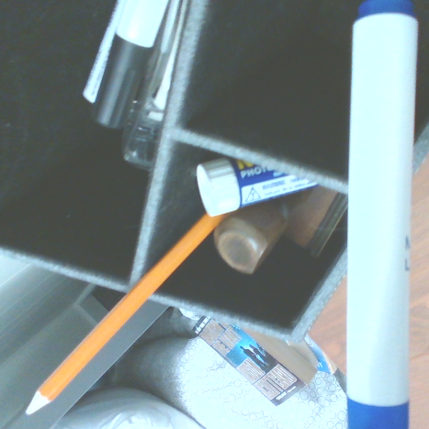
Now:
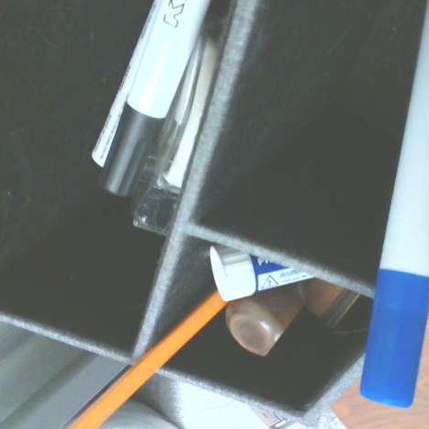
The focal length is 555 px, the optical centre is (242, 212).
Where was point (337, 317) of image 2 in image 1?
[321, 246]
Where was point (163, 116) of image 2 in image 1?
[150, 46]
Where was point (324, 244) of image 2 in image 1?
[301, 147]
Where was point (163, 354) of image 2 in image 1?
[157, 278]
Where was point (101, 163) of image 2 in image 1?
[92, 99]
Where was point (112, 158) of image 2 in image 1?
[103, 90]
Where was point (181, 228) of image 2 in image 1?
[169, 133]
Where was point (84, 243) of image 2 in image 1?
[80, 184]
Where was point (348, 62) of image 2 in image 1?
out of view
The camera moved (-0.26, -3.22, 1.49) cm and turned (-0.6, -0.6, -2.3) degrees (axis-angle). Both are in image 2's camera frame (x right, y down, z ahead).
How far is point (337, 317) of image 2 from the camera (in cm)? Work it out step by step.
Match in image 1: (321, 246)
Lens distortion: small
With the camera's turn undone = (321, 246) rotated by (0.6, 0.6, 2.3) degrees = (326, 243)
Disparity in y = 243 - 317 = -74 px
Pixels from centre = 243 - 212 = 31 px
Depth = (focal length · move down - pixels from centre · move ahead) / disparity = (555 · (-3.22) - 31 · 1.49) / (-74) = (-1787.1 - 46.19) / (-74) = -1833.29 / (-74) = 24.8 cm
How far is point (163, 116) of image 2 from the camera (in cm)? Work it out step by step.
Match in image 1: (150, 46)
Lens distortion: small
With the camera's turn undone = (150, 46) rotated by (0.6, 0.6, 2.3) degrees = (163, 36)
Disparity in y = 36 - 116 = -80 px
Pixels from centre = 36 - 212 = -176 px
Depth = (focal length · move down - pixels from centre · move ahead) / disparity = (555 · (-3.22) - (-176) · 1.49) / (-80) = (-1787.1 - (-262.24)) / (-80) = -1524.86 / (-80) = 19.1 cm
